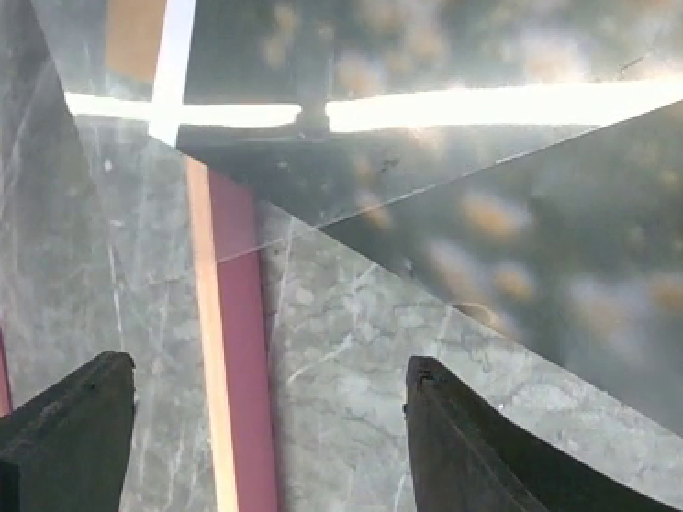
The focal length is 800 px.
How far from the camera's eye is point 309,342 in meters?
0.297

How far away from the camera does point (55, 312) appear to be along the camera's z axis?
1.553 ft

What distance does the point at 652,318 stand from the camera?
181 mm

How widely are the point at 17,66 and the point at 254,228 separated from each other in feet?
0.803

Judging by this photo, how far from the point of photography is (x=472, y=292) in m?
0.214

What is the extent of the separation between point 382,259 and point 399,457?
0.256ft

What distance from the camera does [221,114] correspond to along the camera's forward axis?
0.275 meters

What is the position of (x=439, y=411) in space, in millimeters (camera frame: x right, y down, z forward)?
(14, 22, 112)

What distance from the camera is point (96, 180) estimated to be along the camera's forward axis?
405 mm

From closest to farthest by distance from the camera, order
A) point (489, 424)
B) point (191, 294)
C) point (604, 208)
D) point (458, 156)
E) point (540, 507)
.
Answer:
point (540, 507) → point (489, 424) → point (604, 208) → point (458, 156) → point (191, 294)

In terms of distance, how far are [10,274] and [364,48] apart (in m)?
0.380

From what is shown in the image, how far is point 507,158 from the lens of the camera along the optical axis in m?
0.200

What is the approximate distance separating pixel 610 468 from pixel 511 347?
0.136 feet

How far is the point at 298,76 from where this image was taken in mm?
246

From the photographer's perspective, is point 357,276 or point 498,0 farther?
point 357,276

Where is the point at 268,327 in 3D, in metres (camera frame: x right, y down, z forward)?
(-0.029, 0.028, 0.314)

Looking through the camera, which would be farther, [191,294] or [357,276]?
[191,294]

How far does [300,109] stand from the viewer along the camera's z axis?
24.7cm

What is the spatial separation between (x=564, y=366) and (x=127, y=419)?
110 mm

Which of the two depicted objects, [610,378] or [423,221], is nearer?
[610,378]

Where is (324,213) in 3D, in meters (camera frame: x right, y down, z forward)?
(-0.006, -0.013, 0.248)

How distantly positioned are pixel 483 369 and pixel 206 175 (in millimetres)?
124

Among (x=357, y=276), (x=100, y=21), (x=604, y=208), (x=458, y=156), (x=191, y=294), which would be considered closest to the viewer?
(x=604, y=208)
